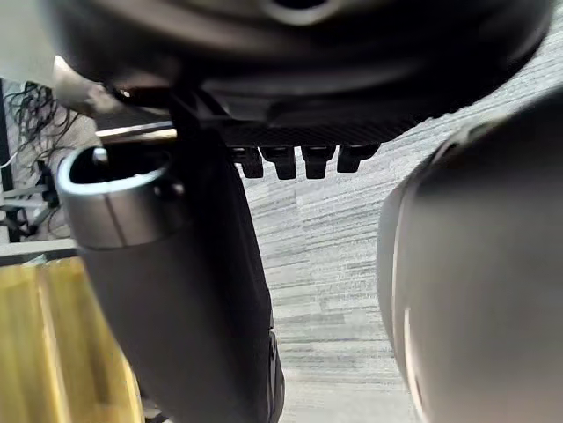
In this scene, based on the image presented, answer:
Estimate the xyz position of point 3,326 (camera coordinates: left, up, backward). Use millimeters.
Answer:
(667, -265, -610)

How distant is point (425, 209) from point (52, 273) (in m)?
0.894

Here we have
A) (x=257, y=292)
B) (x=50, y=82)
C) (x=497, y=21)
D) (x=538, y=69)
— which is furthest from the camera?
(x=50, y=82)

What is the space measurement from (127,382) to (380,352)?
0.714m

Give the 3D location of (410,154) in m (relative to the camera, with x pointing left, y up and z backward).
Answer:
(-0.247, 0.118, -0.532)

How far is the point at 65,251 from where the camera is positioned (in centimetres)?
69.0

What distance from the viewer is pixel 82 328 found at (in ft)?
2.399

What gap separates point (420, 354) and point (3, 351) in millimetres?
924

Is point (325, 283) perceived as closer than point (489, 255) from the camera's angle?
No

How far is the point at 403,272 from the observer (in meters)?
0.067

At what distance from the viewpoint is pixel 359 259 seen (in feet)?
1.894

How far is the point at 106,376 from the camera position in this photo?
77.2cm

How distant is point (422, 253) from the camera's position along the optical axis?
0.062 metres

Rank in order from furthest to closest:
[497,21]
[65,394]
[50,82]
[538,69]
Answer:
[50,82] → [65,394] → [538,69] → [497,21]

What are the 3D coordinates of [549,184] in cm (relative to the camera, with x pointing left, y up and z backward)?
(-4.8, 0.5, -4.8)

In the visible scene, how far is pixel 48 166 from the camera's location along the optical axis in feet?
3.695

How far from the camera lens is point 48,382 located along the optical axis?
621 mm

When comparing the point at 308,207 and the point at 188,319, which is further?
the point at 308,207

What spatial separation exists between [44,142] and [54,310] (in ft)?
2.826

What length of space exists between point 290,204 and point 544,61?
0.524 meters

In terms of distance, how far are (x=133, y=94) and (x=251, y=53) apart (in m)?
0.024

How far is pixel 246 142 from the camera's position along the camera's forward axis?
0.226 ft
